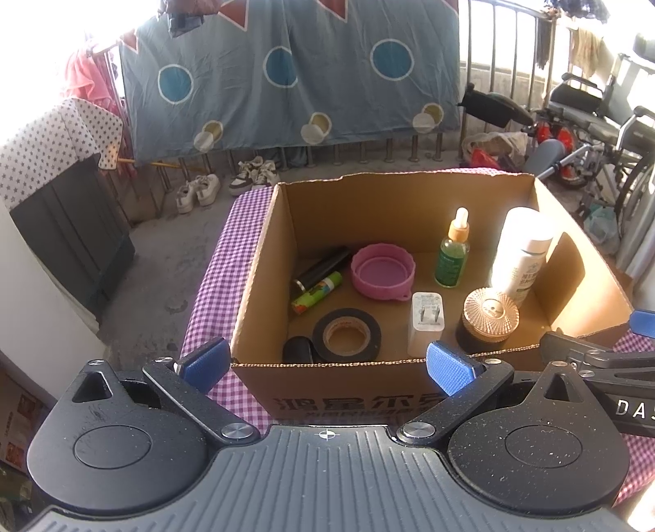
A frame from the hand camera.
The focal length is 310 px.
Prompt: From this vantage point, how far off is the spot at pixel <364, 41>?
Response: 1.089 m.

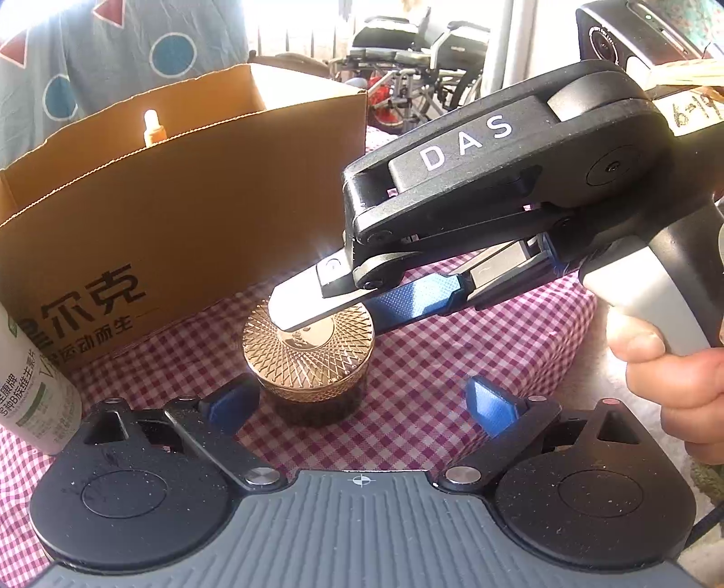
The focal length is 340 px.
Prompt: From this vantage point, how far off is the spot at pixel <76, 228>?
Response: 0.107 m.

